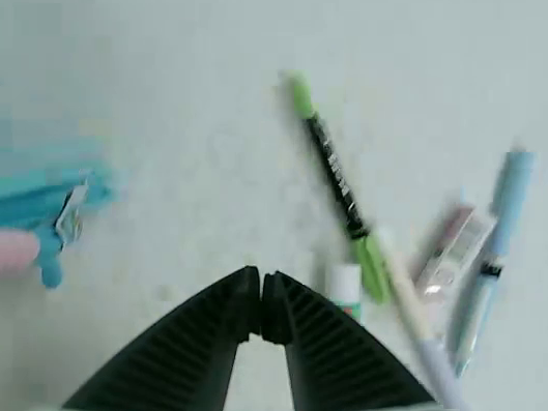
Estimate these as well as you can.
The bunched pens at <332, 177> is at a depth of 0.27 metres.
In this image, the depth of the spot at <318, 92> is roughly 0.28 metres.
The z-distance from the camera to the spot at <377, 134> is 0.28 metres.
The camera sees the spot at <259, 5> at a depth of 0.27 metres.
